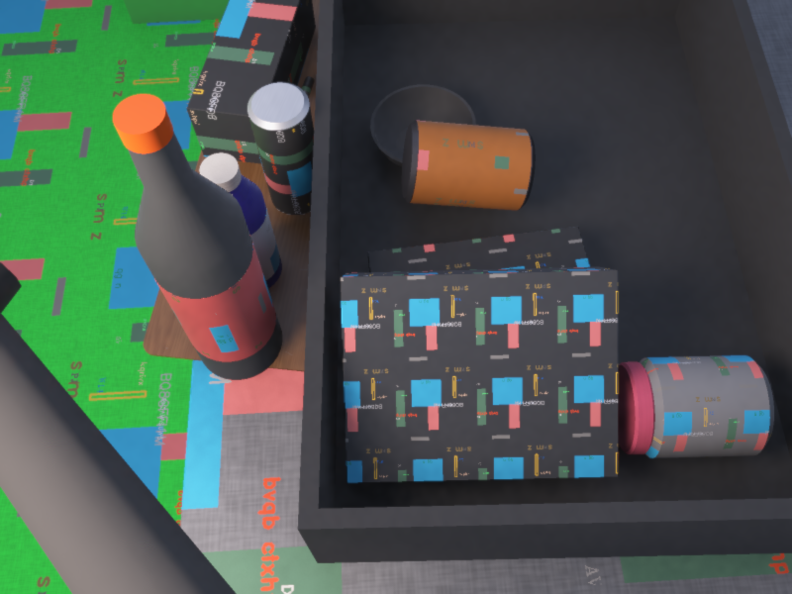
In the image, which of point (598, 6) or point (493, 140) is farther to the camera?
point (598, 6)

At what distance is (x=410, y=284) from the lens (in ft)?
1.930

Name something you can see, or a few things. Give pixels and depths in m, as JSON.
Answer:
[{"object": "bottle", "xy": [198, 248], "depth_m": 0.526}]

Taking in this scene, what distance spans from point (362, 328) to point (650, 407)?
0.225m

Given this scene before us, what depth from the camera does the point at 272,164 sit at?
2.330 feet

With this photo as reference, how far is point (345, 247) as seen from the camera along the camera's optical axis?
759 millimetres

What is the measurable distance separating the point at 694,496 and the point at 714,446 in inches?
2.26

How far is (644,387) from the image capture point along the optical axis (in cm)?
60.3

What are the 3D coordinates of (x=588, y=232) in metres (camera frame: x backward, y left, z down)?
(-0.761, -0.185, -0.062)

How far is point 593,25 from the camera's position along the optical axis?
0.893 meters

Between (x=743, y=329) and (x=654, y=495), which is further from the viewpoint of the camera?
(x=743, y=329)

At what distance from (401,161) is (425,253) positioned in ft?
0.355

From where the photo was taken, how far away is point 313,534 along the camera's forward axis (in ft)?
1.739

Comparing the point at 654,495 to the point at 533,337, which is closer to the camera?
the point at 533,337

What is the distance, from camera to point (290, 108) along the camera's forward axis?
671mm

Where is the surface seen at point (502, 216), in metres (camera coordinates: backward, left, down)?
(-0.772, -0.103, -0.078)

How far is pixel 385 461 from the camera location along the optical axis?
1.968 feet

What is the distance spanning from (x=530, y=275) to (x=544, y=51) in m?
0.389
